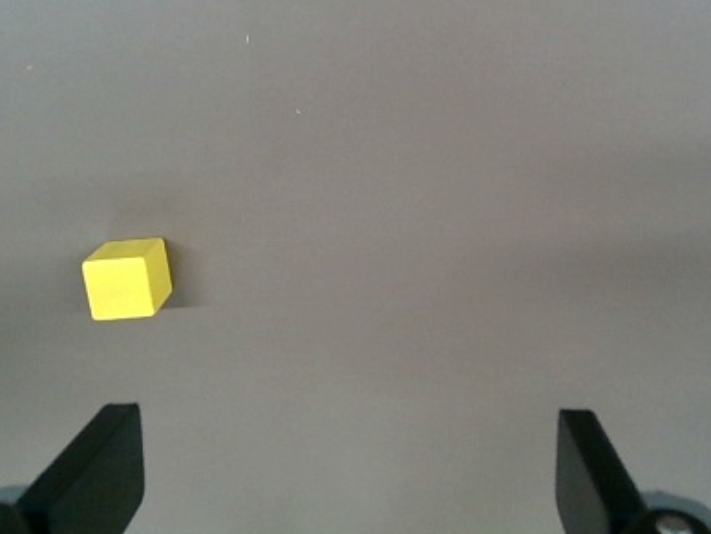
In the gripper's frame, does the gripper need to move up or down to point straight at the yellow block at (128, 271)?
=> Down.
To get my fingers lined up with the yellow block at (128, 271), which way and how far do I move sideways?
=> Left 19.4 centimeters.
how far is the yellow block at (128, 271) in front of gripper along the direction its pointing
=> 37.1 centimeters.
